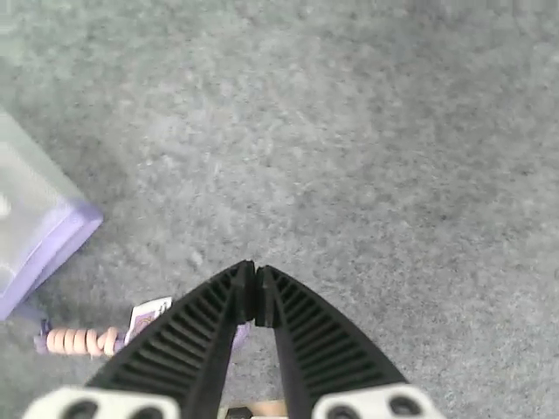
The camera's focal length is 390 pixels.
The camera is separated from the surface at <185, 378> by 7.9 cm.
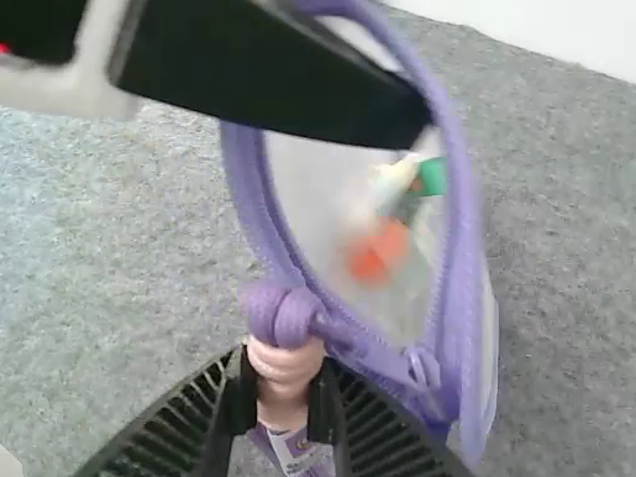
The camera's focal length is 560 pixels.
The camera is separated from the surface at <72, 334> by 31.5 cm.
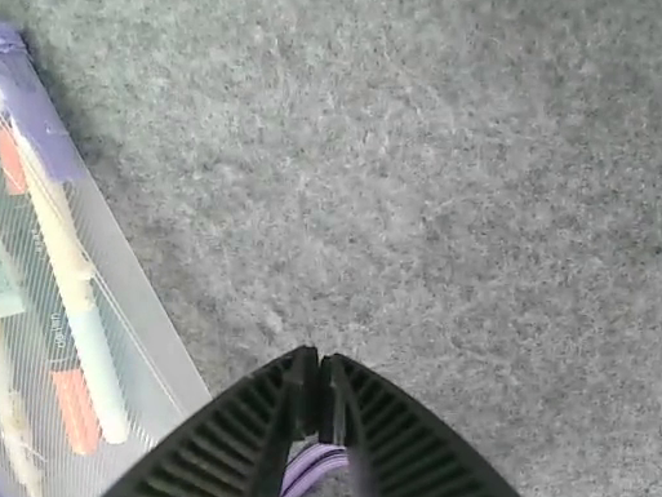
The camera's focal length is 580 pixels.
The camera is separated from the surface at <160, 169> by 24.4 cm.
